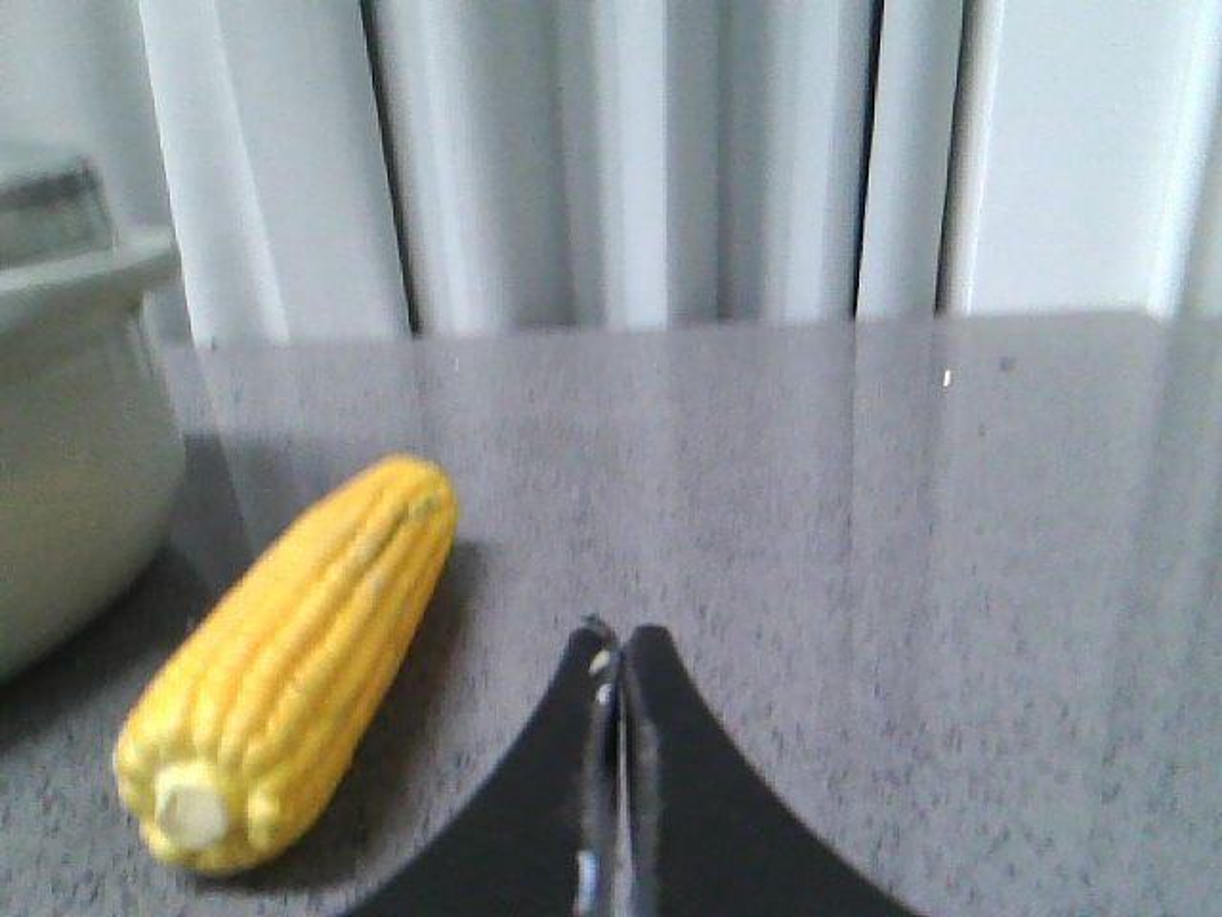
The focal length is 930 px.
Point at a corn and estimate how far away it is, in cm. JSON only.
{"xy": [235, 746], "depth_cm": 19.5}
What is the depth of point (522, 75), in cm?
58.8
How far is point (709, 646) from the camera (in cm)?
28.5
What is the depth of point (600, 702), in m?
0.092
